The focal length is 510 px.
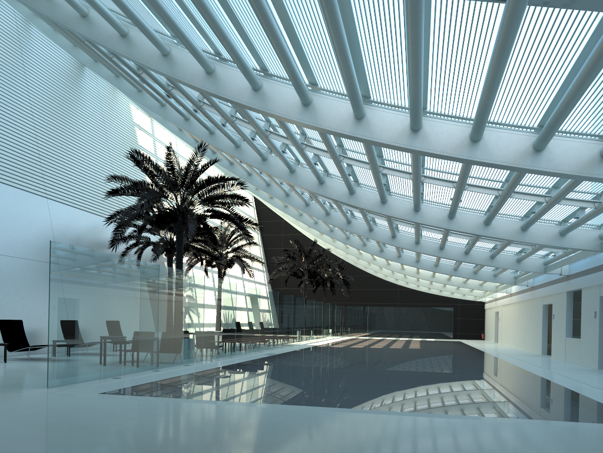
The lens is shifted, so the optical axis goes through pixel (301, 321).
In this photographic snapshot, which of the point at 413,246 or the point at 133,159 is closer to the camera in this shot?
the point at 133,159

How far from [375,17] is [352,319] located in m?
38.6

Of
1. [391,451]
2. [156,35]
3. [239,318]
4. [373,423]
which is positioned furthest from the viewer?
[239,318]

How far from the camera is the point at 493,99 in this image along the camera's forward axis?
21.8ft

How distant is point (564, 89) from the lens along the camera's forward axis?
673 centimetres

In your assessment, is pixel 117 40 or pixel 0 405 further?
pixel 117 40

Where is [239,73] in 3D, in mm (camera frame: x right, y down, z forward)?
(-1082, -4367, 9027)

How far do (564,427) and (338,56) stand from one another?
18.3 ft

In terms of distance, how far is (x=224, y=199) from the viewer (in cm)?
1666

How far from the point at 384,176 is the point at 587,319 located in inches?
353

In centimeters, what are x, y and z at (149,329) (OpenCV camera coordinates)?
(-373, 18, 1262)

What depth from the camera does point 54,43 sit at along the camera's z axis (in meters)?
21.7

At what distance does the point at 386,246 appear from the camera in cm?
2665

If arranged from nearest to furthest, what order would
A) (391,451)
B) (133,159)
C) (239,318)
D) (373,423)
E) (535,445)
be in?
(391,451) → (535,445) → (373,423) → (133,159) → (239,318)

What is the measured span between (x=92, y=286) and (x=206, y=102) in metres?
5.47

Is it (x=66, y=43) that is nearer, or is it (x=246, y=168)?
(x=66, y=43)

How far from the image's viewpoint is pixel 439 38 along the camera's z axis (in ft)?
20.3

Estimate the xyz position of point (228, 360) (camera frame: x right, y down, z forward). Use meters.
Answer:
(-2.35, 1.23, 16.46)

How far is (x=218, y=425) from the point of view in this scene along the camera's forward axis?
631 centimetres

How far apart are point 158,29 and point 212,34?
67.5 inches

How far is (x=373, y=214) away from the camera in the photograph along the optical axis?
17755 mm

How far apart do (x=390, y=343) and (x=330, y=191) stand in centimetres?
1970

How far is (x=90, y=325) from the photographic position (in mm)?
10351
